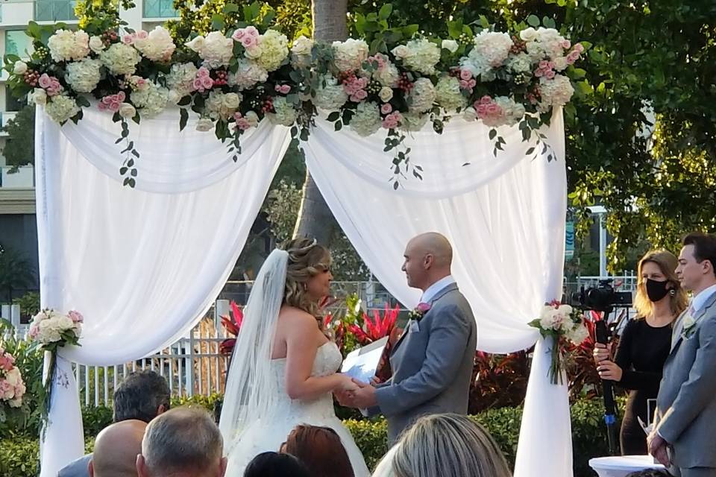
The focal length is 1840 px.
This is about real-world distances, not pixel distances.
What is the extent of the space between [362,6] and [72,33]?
12473 millimetres

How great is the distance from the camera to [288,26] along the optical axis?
24.9 meters

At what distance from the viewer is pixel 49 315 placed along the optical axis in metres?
10.4

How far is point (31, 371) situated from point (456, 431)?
1284 cm

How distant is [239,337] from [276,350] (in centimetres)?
31

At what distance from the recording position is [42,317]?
1036 centimetres

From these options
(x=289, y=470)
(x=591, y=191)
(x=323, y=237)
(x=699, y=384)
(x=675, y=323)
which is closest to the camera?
(x=289, y=470)

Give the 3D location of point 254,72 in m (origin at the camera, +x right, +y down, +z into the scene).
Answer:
(-0.58, -0.93, 10.25)

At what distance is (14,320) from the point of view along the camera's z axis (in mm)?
21578

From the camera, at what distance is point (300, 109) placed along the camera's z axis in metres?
10.5

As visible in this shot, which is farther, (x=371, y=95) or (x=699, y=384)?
(x=371, y=95)

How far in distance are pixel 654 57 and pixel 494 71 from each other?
583 centimetres

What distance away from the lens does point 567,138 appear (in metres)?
20.1

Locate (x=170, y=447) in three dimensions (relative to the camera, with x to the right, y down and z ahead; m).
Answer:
(-0.55, 0.61, 5.36)

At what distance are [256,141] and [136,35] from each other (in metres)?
1.00

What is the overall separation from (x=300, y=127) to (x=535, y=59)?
1.43 m

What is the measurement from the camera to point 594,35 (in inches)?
706

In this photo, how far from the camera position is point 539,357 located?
1128 cm

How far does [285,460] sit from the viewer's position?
515 cm

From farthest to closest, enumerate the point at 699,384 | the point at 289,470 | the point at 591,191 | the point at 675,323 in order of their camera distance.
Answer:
1. the point at 591,191
2. the point at 675,323
3. the point at 699,384
4. the point at 289,470

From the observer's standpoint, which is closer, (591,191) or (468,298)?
(468,298)

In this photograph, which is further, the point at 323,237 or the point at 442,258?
the point at 323,237

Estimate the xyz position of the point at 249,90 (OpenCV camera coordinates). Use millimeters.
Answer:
(-619, -844, 10471)
